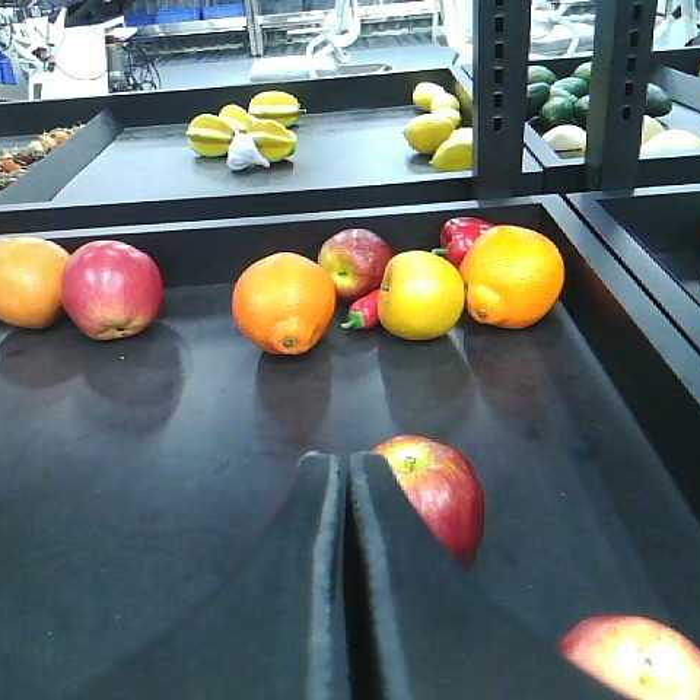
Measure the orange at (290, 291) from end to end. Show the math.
True size ≈ 9.4 cm
Edges: (255, 344), (312, 259)
Size in pixels = √((312 - 255)² + (344 - 259)²) = 102 px
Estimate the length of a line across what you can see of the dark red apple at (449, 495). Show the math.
True size ≈ 7.0 cm
Edges: (405, 435), (480, 537)
Size in pixels = √((480 - 405)² + (537 - 435)²) = 127 px
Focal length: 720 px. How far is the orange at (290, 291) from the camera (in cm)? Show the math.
Distance from the camera = focal length × true size / size in pixels = 720 × 9.4 / 102 = 66.4 cm
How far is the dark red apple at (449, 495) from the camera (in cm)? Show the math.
Distance from the camera = focal length × true size / size in pixels = 720 × 7.0 / 127 = 39.7 cm
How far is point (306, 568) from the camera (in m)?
0.082
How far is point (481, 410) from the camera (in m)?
0.578
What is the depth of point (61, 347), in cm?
70.8
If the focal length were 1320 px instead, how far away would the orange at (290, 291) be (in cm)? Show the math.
Distance from the camera = focal length × true size / size in pixels = 1320 × 9.4 / 102 = 121.6 cm
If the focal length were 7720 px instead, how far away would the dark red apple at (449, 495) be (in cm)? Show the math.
Distance from the camera = focal length × true size / size in pixels = 7720 × 7.0 / 127 = 425.5 cm
